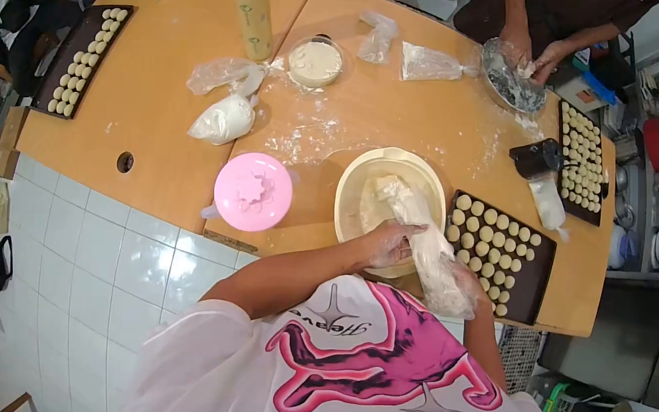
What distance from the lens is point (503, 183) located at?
65.1 cm

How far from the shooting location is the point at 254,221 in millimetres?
442

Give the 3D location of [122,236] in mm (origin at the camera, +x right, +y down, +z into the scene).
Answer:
(-982, 136, 1188)

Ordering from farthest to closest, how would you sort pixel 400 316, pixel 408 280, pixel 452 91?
1. pixel 452 91
2. pixel 408 280
3. pixel 400 316

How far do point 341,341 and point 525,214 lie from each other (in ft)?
1.952

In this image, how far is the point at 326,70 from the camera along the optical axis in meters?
0.602

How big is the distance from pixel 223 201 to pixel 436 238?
355 mm

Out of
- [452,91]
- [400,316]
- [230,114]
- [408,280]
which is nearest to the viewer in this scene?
[400,316]

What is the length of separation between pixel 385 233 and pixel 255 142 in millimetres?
323

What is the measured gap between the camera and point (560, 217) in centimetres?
62.9

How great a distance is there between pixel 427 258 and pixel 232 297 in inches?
12.56

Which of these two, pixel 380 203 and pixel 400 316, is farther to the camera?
pixel 380 203

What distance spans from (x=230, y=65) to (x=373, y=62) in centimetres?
32.4

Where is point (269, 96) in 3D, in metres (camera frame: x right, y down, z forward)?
(-0.130, -0.233, 0.613)

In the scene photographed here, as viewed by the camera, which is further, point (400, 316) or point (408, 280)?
point (408, 280)

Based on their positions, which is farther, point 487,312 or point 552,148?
point 552,148

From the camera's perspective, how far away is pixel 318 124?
2.037ft

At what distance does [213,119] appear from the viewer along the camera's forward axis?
0.543 m

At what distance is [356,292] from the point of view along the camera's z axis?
38.9 cm

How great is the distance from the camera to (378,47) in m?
0.628

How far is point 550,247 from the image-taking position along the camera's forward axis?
0.639 metres

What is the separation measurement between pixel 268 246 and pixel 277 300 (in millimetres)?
225

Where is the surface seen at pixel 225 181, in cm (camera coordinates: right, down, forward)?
(-15.6, -3.7, 43.7)
